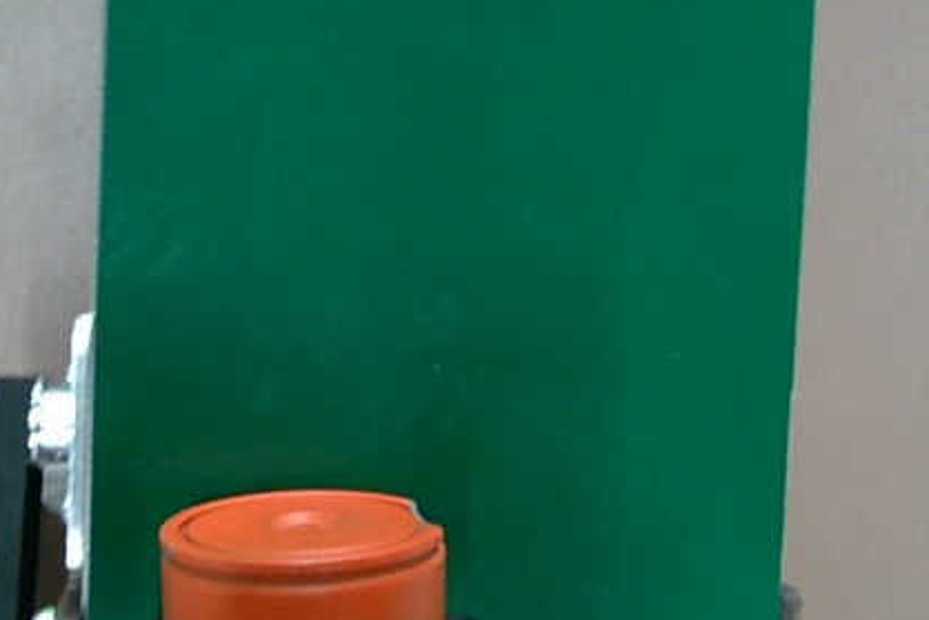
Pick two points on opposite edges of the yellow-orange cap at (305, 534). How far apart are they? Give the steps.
Real size ~ 4.3 cm
Edge pixels: (161, 534), (441, 534)
Size in pixels = 441 - 161 = 280 px
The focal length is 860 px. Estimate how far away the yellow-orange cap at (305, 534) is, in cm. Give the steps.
Distance from the camera = focal length * real size / size in pixels = 860 * 4.3 / 280 = 13.2 cm
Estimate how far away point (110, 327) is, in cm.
15.8
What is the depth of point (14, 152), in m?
0.221
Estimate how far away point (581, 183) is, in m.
0.175
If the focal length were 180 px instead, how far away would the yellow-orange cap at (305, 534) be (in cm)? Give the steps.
Distance from the camera = focal length * real size / size in pixels = 180 * 4.3 / 280 = 2.8 cm
